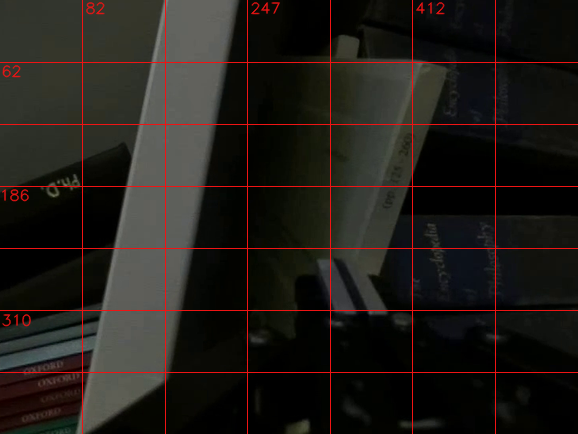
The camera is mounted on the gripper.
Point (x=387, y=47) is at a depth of 28.2 cm.
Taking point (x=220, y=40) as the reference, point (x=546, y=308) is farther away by 10.2 cm.
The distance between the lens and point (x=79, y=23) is 46.4 cm.
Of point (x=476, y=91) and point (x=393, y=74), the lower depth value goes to point (x=393, y=74).
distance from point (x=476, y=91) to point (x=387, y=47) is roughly 5.2 cm
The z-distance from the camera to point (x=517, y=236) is 28.4 cm.
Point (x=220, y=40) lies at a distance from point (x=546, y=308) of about 21.0 cm.
